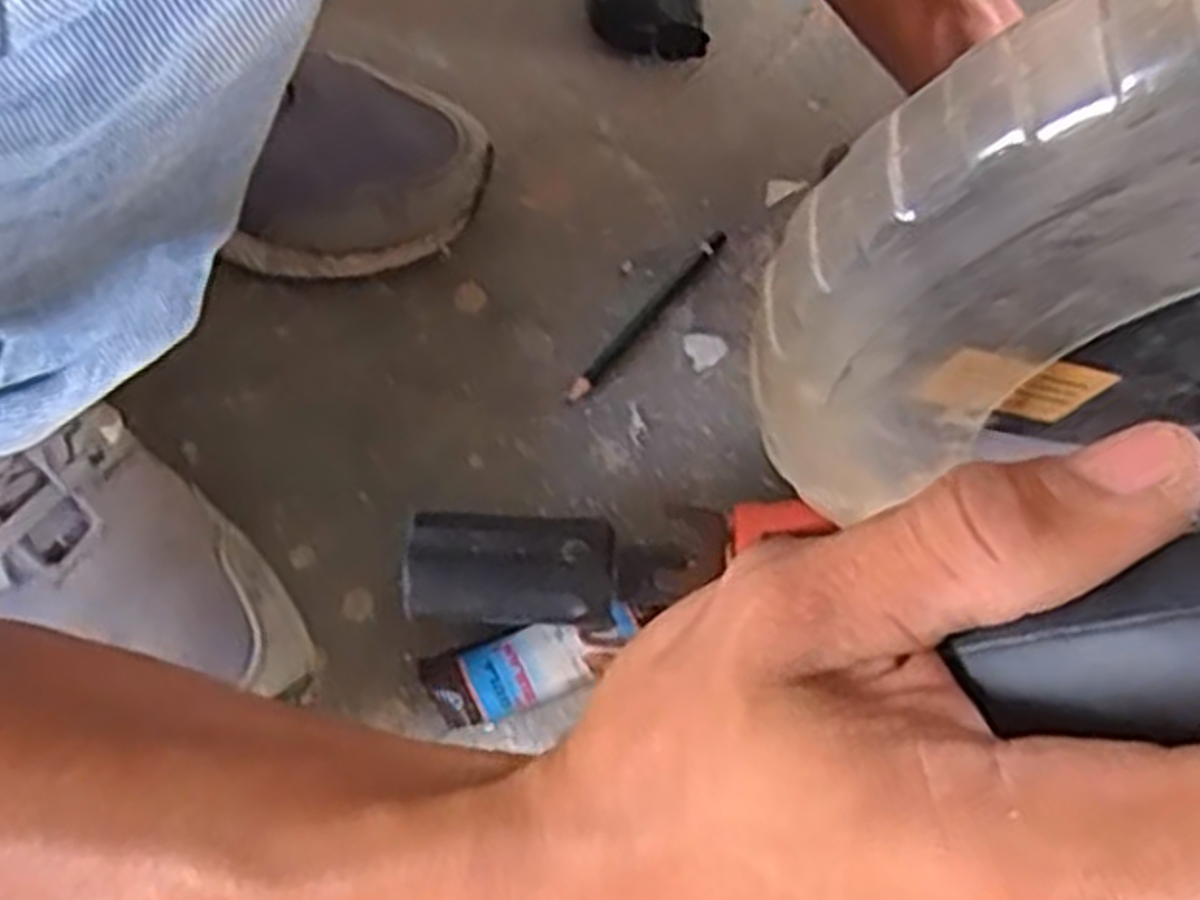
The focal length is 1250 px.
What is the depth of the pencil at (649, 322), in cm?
55.4
